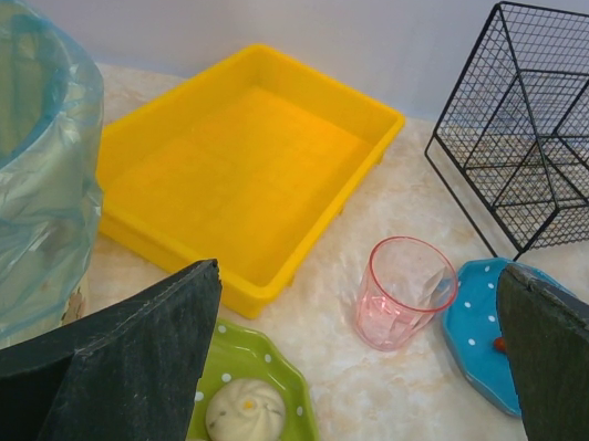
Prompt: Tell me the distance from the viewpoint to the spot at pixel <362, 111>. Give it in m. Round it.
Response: 0.67 m

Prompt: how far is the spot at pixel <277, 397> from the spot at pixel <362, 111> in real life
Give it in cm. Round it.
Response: 43 cm

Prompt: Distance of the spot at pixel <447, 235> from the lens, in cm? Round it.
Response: 59 cm

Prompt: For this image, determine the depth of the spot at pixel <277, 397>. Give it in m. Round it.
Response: 0.37 m

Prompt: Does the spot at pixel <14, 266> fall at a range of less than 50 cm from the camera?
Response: yes

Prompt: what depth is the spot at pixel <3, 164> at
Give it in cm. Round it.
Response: 21 cm

